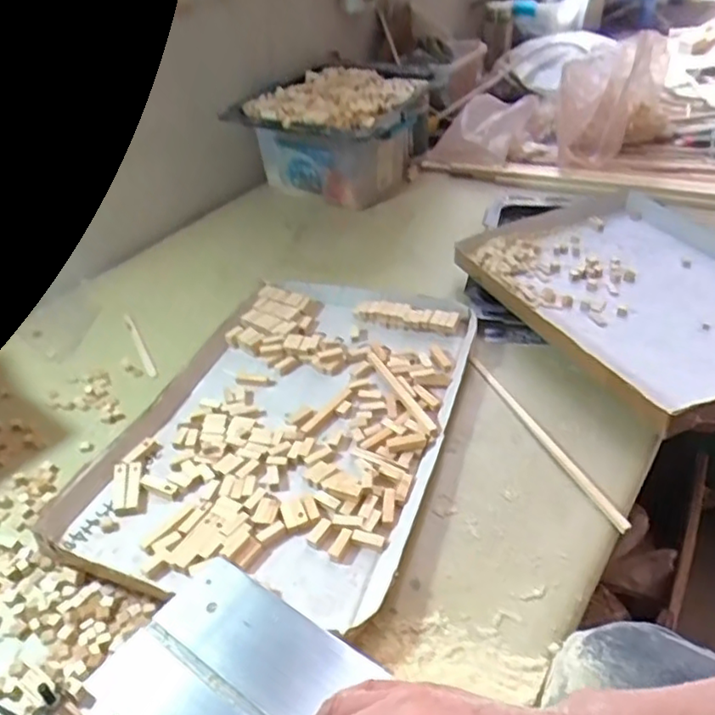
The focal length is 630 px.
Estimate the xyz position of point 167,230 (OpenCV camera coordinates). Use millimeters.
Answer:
(-328, -219, 1085)

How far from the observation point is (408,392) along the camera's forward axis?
2.288 feet

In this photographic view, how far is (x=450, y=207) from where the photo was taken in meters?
1.058

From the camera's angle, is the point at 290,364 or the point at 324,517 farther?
the point at 290,364

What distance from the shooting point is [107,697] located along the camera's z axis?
0.385 m

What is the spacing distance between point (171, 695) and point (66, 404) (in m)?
0.453

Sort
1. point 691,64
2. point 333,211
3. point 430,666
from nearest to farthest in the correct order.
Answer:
point 430,666, point 333,211, point 691,64

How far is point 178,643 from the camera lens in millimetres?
410

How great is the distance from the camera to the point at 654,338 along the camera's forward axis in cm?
71.3

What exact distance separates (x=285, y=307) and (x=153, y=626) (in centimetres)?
47.8

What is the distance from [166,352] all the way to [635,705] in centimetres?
66.6

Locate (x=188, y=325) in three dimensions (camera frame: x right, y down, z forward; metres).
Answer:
(-0.232, -0.044, 0.860)

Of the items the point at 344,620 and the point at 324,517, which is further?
the point at 324,517

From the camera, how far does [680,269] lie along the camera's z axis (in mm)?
816

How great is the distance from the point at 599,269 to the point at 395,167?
1.382 ft

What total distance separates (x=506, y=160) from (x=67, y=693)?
3.474 feet

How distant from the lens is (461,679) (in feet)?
1.530

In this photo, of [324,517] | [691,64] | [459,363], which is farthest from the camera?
[691,64]

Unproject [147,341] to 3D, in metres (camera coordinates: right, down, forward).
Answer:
(-0.278, -0.021, 0.831)

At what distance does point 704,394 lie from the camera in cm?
67.7

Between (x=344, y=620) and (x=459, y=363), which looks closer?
(x=344, y=620)

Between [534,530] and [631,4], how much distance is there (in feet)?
5.512

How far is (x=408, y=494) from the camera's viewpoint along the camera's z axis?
0.595 metres
